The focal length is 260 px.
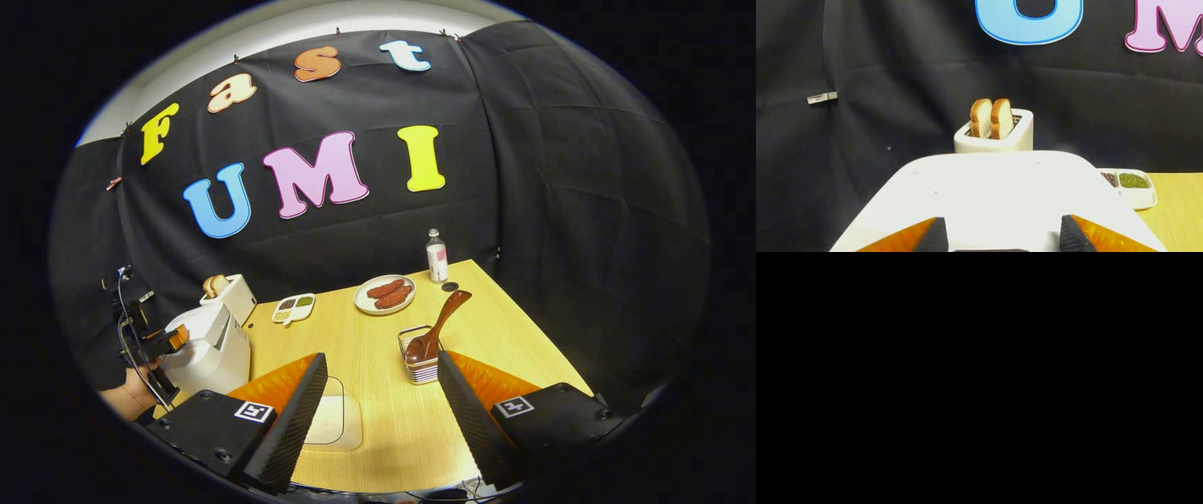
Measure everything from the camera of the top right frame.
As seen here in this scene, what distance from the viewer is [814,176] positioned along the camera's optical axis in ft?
2.311

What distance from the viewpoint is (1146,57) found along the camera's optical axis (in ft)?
1.625

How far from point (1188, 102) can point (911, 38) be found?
0.788 meters

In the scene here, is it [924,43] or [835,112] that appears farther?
[835,112]

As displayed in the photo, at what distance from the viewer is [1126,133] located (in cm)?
57.4

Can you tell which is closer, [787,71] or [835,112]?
[787,71]

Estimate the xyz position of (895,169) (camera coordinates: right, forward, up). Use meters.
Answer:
(-0.292, 0.823, -0.173)

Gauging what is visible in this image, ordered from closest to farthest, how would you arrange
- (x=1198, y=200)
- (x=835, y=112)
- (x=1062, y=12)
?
(x=1198, y=200), (x=1062, y=12), (x=835, y=112)

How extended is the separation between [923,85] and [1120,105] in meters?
0.534

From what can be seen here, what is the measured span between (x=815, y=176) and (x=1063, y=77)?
848mm

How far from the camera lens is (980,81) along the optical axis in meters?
0.643

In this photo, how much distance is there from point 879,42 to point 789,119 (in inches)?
15.52

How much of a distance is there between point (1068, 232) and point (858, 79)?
2.577 ft

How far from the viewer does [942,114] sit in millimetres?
706

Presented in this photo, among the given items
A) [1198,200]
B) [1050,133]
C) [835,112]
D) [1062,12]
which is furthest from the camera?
[835,112]

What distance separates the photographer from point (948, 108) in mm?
694

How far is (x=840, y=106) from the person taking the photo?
756mm

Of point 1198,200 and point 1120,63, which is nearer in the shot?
point 1198,200

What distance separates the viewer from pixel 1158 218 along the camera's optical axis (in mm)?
356

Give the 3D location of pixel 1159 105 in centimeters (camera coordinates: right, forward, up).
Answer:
(46.2, 52.2, 5.6)

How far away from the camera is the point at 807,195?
682mm

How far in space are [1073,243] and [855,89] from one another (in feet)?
2.636

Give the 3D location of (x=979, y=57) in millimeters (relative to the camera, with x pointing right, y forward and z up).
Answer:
(-2, 621, 199)
